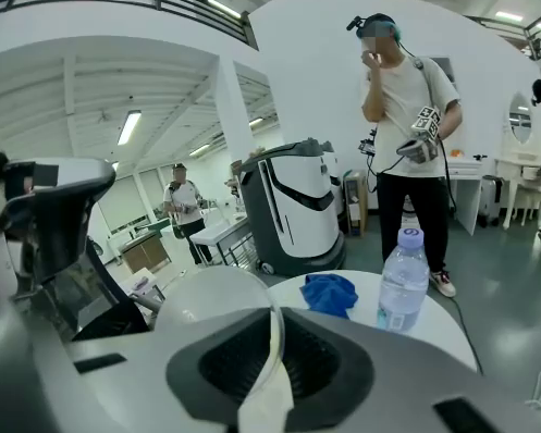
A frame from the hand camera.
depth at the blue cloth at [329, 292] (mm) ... 291
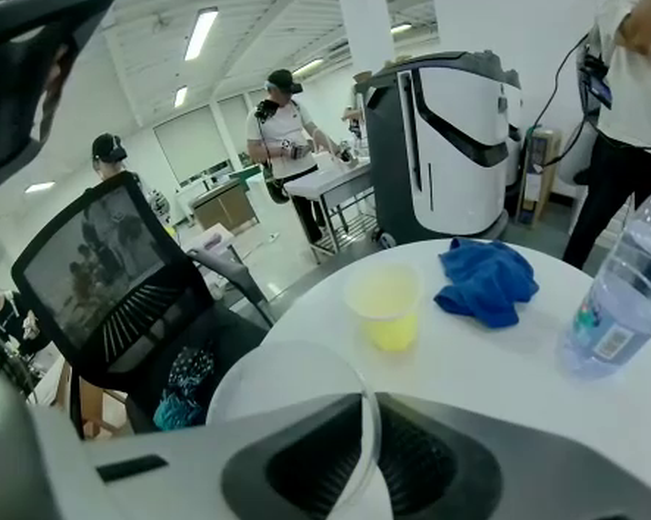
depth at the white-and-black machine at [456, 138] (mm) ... 755
